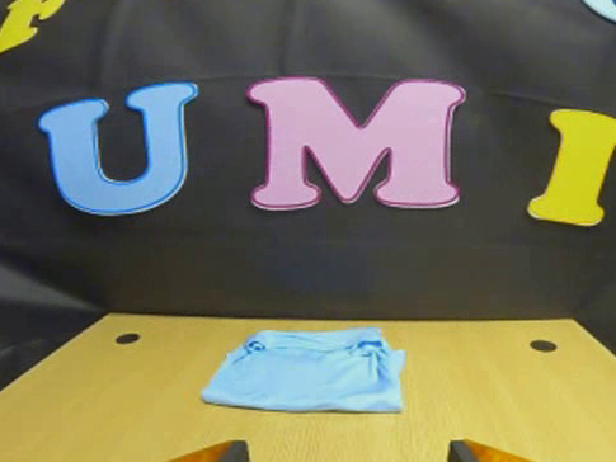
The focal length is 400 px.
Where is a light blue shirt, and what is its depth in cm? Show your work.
Location: (299, 372)
Opposite edges: (217, 369), (400, 369)
Span in the image = 400 - 217 = 183 px
Actual span ~ 17.4 cm
Depth = focal length * actual span / span in the image = 400 * 17.4 / 183 = 38.0 cm
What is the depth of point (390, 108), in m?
0.354
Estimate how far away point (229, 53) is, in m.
0.322
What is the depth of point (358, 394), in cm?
33.8
